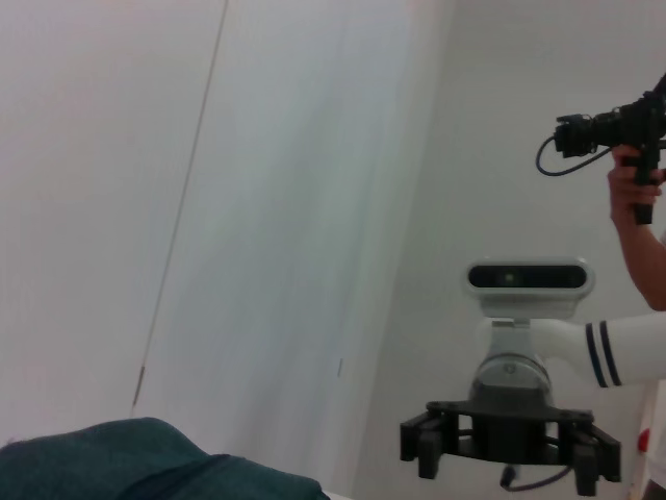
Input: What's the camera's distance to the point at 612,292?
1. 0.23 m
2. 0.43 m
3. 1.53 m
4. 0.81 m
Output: 3.
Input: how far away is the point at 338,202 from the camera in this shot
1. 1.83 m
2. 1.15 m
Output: 2.
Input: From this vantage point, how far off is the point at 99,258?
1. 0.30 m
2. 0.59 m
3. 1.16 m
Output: 2.
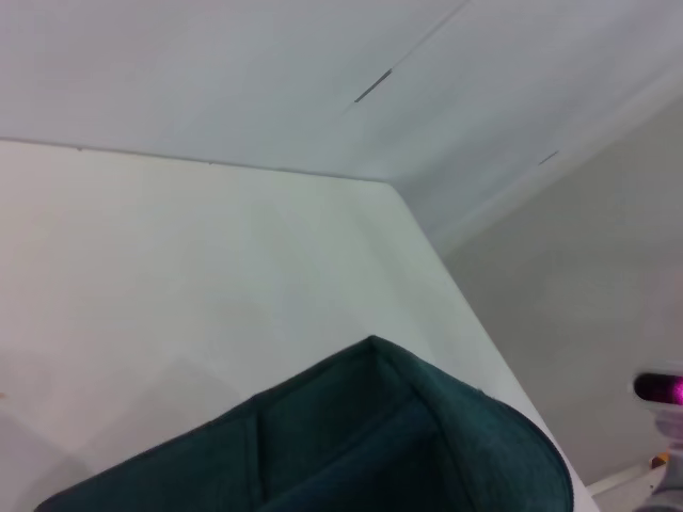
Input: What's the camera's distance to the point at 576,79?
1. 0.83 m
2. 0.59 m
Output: 1.
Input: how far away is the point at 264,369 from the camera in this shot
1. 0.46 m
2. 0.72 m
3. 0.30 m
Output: 1.
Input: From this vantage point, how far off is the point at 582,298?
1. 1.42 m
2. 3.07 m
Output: 1.
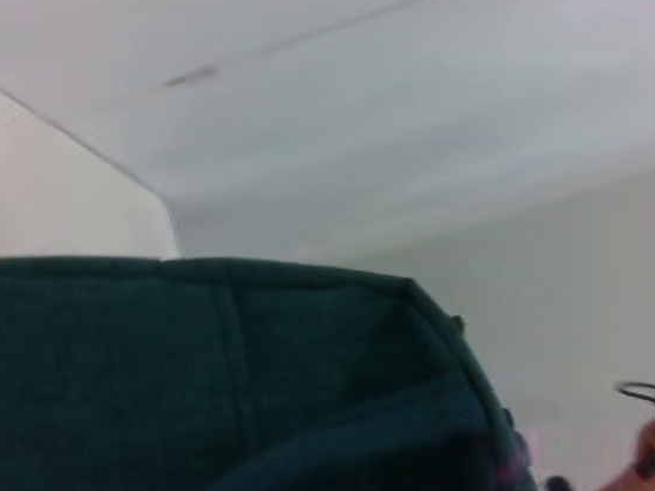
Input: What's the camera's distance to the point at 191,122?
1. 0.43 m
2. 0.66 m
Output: 2.
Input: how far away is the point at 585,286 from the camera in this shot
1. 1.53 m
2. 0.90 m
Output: 1.
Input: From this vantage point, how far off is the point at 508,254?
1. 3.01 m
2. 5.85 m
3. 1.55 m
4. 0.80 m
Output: 3.
